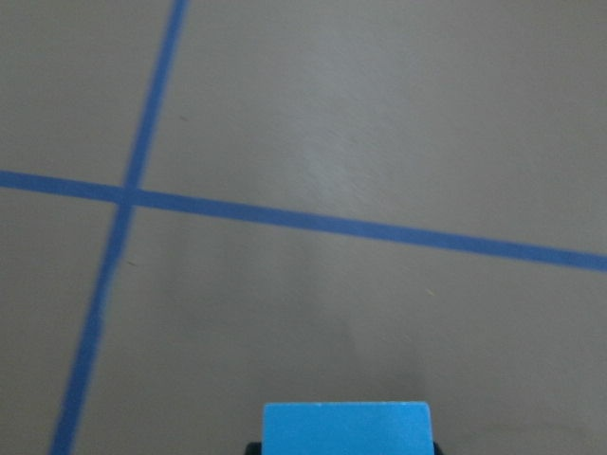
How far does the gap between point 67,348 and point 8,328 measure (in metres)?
0.032

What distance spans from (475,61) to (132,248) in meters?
0.264

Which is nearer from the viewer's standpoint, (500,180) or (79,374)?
(79,374)

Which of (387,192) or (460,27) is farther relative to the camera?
(460,27)

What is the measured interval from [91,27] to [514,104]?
11.54 inches

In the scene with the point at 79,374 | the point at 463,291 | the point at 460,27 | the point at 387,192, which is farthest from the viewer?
the point at 460,27

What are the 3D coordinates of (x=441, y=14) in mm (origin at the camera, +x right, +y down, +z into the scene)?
(103, -159, 328)

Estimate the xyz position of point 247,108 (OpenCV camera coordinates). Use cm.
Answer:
(-3.6, -7.5, 28.1)

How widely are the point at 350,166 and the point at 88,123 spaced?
0.162 m

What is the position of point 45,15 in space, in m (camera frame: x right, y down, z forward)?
(-0.176, -0.143, 0.296)

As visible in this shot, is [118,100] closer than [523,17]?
Yes

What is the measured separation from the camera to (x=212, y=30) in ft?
0.995

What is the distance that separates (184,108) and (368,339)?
0.590ft

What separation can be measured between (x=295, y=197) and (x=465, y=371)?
133 mm

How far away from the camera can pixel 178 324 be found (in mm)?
226

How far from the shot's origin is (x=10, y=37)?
28.7 centimetres

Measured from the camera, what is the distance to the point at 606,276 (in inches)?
10.09

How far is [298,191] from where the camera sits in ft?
0.857

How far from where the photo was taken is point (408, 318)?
9.34 inches

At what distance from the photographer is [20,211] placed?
242 mm

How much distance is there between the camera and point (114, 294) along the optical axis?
229mm

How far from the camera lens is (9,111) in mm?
266

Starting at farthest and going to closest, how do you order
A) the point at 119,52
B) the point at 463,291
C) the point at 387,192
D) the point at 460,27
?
the point at 460,27
the point at 119,52
the point at 387,192
the point at 463,291
